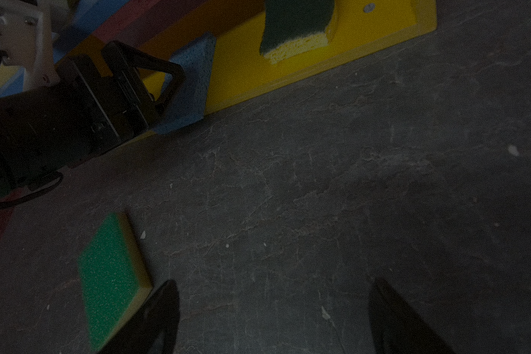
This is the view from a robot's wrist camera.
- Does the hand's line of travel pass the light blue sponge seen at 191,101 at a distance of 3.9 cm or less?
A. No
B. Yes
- A
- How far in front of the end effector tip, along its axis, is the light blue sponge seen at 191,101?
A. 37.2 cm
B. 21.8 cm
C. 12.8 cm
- B
